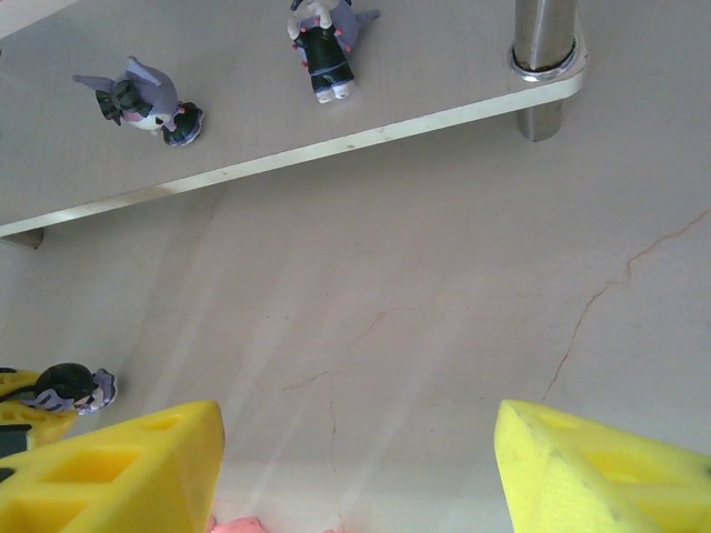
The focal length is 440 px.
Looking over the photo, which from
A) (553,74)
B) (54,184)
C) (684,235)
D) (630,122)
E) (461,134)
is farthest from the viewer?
(54,184)

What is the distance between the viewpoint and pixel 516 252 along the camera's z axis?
25.4 centimetres

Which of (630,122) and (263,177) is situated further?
(263,177)

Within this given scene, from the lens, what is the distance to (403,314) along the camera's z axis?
0.886 ft

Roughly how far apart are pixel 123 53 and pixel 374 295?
0.268 m

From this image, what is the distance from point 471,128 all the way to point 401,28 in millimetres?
78

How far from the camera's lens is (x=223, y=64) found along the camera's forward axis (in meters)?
0.287

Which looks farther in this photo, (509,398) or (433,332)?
(433,332)

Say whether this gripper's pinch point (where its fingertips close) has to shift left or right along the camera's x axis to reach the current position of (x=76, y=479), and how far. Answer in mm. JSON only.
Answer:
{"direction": "left", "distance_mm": 45}

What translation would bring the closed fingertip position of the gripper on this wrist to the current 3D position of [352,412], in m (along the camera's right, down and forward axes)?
(-0.002, 0.056, 0.174)

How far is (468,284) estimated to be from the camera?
0.851 feet

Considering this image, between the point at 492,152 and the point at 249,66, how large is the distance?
164 mm

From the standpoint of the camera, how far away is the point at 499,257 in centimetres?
25.7

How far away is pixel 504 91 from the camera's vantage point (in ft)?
0.689

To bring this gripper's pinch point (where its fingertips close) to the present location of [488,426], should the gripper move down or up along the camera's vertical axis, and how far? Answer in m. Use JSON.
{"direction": "down", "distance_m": 0.054}

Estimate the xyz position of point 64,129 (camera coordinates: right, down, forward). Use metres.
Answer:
(-0.226, -0.107, 0.338)

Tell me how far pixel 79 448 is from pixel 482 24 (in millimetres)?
242

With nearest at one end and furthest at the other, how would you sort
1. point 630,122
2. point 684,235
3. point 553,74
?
point 553,74 < point 684,235 < point 630,122

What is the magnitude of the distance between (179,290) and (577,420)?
1.040 feet

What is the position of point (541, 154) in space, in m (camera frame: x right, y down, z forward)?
(0.113, -0.067, 0.261)

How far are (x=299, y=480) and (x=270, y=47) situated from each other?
273 mm

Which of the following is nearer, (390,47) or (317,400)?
(390,47)

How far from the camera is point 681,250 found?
8.77 inches

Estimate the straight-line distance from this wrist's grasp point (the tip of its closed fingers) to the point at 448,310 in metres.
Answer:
0.176

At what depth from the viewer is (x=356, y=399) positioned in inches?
10.58

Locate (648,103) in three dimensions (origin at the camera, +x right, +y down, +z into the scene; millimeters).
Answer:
(167, -92, 245)

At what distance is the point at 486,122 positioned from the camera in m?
0.279
